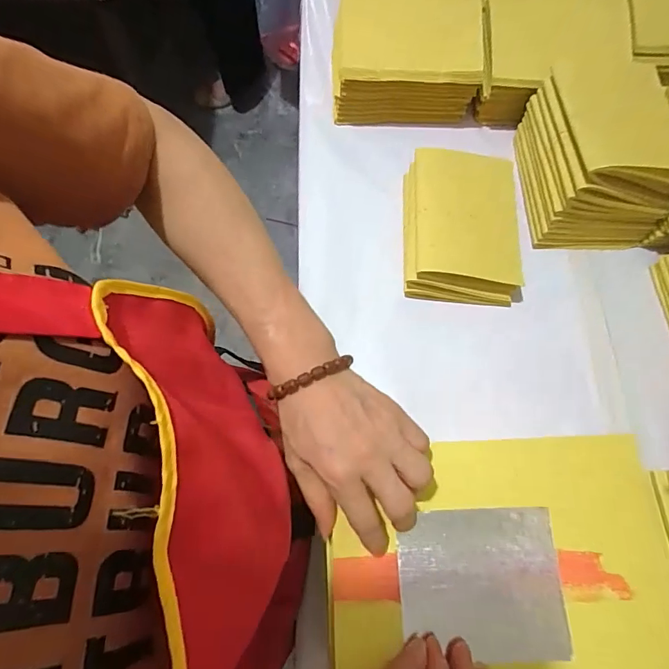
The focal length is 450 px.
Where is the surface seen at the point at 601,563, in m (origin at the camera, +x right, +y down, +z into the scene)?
(0.181, 0.155, 0.304)

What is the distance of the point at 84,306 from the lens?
0.174 m

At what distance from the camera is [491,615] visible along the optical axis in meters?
0.296

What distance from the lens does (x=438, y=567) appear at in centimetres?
30.5

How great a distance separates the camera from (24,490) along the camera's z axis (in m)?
0.144

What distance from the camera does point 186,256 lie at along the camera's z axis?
1.024ft

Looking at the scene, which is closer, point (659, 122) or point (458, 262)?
point (458, 262)

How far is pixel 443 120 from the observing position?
57.3cm

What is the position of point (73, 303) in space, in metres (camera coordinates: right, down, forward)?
(-0.099, -0.012, 0.171)

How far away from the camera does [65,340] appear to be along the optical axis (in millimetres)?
164

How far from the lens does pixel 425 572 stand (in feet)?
0.995

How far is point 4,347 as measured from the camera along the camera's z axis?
0.482ft

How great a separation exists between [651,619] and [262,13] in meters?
1.892

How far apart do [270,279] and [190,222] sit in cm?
6.6

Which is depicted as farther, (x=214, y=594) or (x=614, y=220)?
(x=614, y=220)

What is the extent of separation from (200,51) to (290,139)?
54.9 centimetres

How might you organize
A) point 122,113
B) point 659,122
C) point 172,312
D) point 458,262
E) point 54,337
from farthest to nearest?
point 659,122
point 458,262
point 122,113
point 172,312
point 54,337

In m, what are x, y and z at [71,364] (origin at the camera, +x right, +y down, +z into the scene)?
(-0.095, 0.011, 0.164)

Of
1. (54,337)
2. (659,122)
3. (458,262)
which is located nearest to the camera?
(54,337)

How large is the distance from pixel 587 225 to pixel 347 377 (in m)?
0.352

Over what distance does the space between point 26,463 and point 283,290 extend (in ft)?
0.614

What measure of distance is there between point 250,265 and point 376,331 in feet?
0.827

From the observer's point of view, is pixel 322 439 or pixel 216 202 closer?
pixel 322 439
